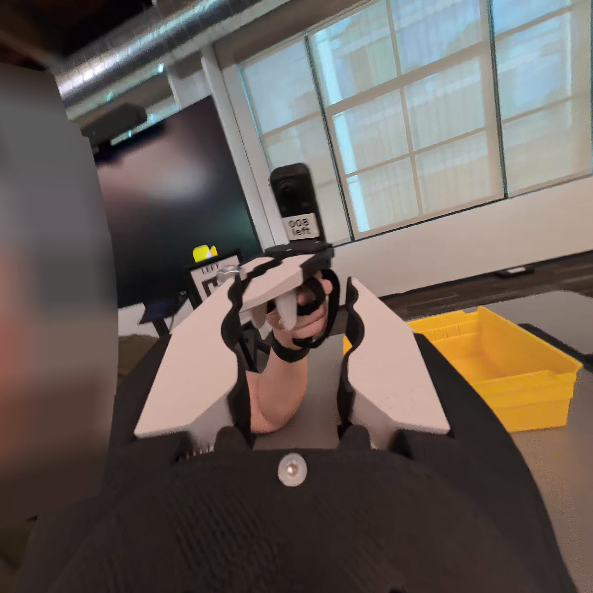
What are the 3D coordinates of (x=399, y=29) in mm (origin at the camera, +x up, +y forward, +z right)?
(2453, 2289, 950)

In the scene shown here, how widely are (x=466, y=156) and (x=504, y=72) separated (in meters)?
0.700

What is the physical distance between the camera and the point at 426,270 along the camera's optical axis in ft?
9.165

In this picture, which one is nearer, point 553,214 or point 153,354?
point 153,354

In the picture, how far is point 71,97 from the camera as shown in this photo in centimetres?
219.5

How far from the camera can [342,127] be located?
8.542 feet

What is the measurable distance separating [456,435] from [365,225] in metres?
3.013

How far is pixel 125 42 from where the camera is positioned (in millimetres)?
1966

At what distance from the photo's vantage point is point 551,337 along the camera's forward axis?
0.501 m

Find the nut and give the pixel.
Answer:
[229, 272]

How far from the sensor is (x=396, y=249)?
9.128 ft

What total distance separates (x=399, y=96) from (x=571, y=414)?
10.007 feet

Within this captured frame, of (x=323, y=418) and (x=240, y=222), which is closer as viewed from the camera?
(x=323, y=418)

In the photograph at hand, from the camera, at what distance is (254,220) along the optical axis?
8.596 ft

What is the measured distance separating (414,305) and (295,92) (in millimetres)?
2524

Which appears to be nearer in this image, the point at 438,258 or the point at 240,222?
the point at 240,222

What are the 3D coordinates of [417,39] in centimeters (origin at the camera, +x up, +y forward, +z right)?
(236.2, 228.9, 111.5)

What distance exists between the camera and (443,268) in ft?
9.039
